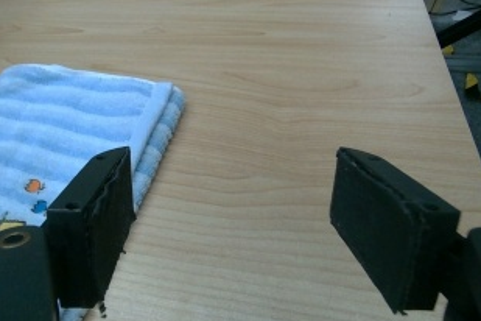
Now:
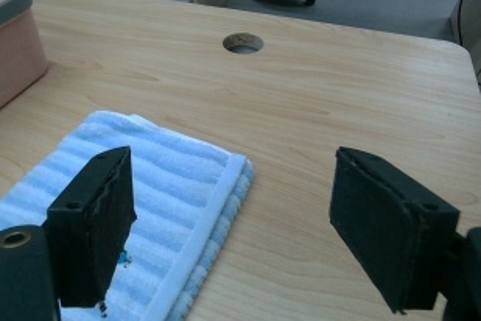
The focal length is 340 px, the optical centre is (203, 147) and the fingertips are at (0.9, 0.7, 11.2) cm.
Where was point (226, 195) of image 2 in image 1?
[152, 124]
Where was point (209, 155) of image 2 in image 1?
[131, 87]
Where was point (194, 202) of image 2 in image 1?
[119, 138]
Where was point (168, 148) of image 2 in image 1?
[89, 90]
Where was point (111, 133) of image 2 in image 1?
[26, 85]
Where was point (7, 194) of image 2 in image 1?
out of view
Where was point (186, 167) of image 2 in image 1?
[108, 105]
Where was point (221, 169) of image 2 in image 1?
[146, 99]
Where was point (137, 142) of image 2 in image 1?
[56, 90]
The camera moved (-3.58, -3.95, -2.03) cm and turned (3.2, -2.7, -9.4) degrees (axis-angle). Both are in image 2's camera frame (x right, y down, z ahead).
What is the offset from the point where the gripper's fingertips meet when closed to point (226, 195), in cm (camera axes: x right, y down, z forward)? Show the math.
In image 1: (152, 124)
Lens distortion: small
With the camera's turn undone = (152, 124) rotated by (-3.2, 2.7, 9.4) degrees = (171, 136)
Shift in y = 136 - 195 = -59 px
Pixels from centre = 136 - 147 = -11 px
Depth = (focal length * move down - pixels from centre * move ahead) / shift = (340 * (-3.95) - (-11) * (-2.03)) / (-59) = (-1343 - 22.33) / (-59) = -1365.33 / (-59) = 23.1 cm
Right of the camera = (x - centre x) * depth / focal length = (226 - 203) * 23.1 / 340 = 1.6 cm
Down from the camera = (y - centre y) * depth / focal length = (195 - 147) * 23.1 / 340 = 3.3 cm
From the fingertips = (right, down, depth) - fingertips = (1.6, 3.3, 23.1) - (0.9, 0.7, 11.2) = (0.7, 2.6, 11.9) cm
Between the fingers? no
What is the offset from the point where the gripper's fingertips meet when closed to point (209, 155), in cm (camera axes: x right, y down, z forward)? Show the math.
In image 1: (131, 87)
Lens distortion: small
With the camera's turn undone = (131, 87) rotated by (-3.2, 2.7, 9.4) degrees = (157, 97)
Shift in y = 97 - 155 = -58 px
Pixels from centre = 97 - 147 = -50 px
Depth = (focal length * move down - pixels from centre * move ahead) / shift = (340 * (-3.95) - (-50) * (-2.03)) / (-58) = (-1343 - 101.5) / (-58) = -1444.5 / (-58) = 24.9 cm
Right of the camera = (x - centre x) * depth / focal length = (209 - 203) * 24.9 / 340 = 0.4 cm
Down from the camera = (y - centre y) * depth / focal length = (155 - 147) * 24.9 / 340 = 0.6 cm
From the fingertips = (right, down, depth) - fingertips = (0.4, 0.6, 24.9) - (0.9, 0.7, 11.2) = (-0.5, -0.1, 13.7) cm
Between the fingers? no
